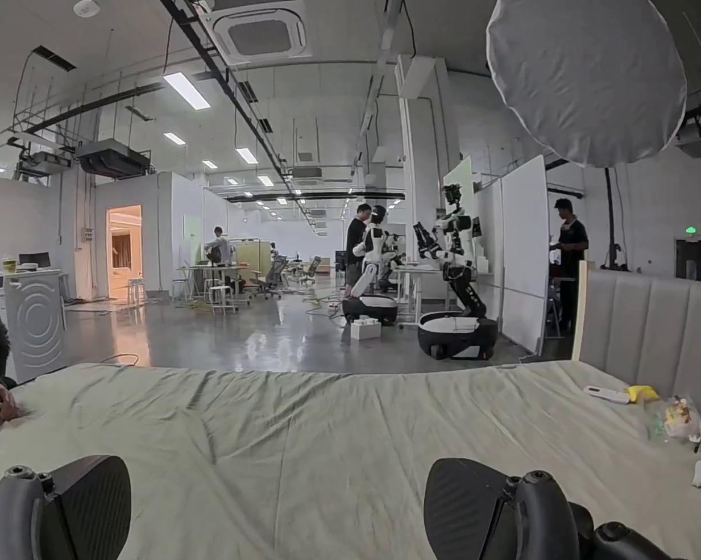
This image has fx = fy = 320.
1. At what distance from the camera does point 119,257 appear, in meters?
Somewhere near 6.21 metres.
2. Is point 377,340 or is point 13,222 the farther one from the camera?
Point 13,222 sits farther back.
3. Which is farther from the spot the photo was taken from, point 110,213 or point 450,333?
It would be point 110,213.
4. Compare point 116,537 with point 280,25: which one is closer to the camera?
Point 116,537 is closest.
5. How far would I have to move to get from point 13,222 to point 450,333 in a straight line, in meters?
About 7.86 metres.
